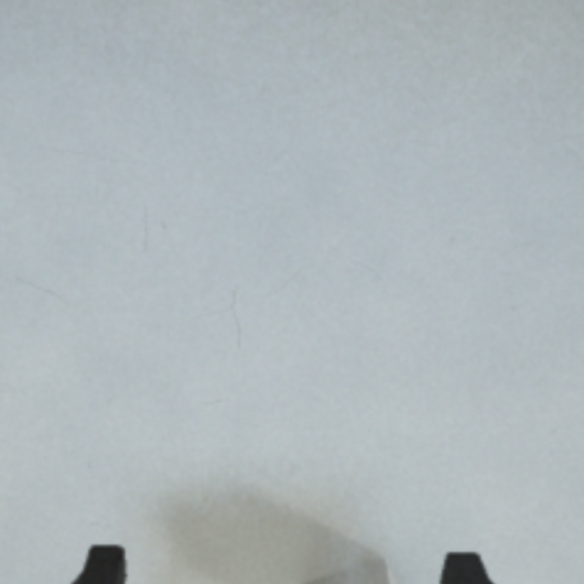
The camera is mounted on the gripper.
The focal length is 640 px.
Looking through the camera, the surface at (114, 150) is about 17.4 cm away.
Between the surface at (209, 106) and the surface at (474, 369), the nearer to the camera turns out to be the surface at (209, 106).
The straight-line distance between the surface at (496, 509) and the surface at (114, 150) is 17.4 cm.
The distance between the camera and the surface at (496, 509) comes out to 22.4 cm.
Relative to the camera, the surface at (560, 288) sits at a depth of 19.3 cm.
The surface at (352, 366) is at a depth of 20.1 cm.
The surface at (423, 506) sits 22.3 cm from the camera.
